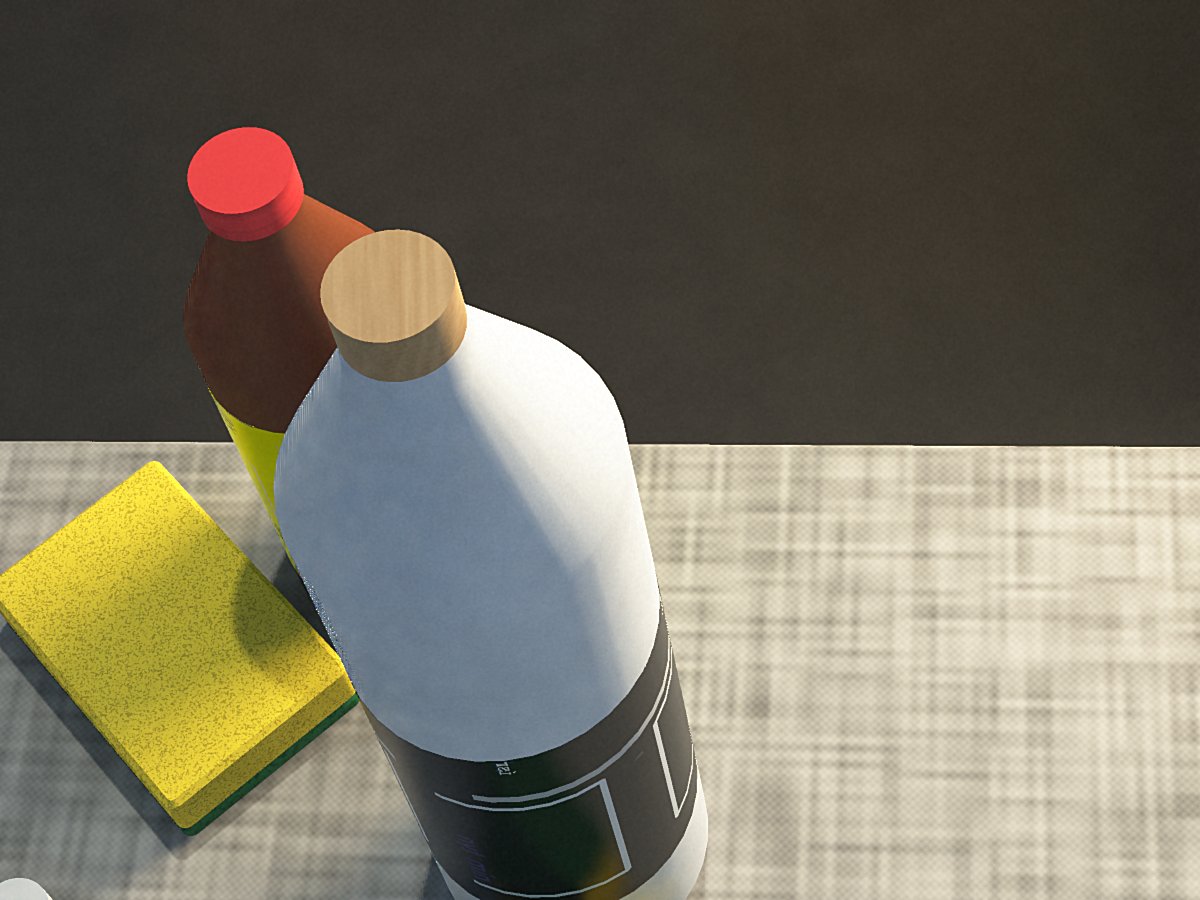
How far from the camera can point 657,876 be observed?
2.494ft

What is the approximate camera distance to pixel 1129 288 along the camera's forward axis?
1.830 metres

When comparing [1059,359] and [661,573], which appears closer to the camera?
[661,573]

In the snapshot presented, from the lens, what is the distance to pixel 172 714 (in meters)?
0.821

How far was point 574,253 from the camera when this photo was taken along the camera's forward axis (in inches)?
75.10

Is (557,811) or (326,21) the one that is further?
(326,21)

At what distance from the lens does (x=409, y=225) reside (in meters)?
1.940

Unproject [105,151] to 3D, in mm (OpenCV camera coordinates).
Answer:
(-399, -241, 2017)

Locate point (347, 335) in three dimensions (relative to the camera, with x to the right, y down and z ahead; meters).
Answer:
(-0.055, -0.025, 0.541)

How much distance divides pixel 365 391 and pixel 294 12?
5.126 feet

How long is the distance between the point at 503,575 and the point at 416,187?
4.590ft

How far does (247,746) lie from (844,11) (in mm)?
1304

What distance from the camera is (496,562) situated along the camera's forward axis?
0.583m

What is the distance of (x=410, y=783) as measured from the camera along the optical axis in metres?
0.699

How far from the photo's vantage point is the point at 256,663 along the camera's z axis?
827mm

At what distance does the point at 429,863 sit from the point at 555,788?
148 millimetres

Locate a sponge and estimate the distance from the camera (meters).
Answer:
[175,646], 0.834 meters

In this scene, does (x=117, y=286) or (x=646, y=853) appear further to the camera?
(x=117, y=286)
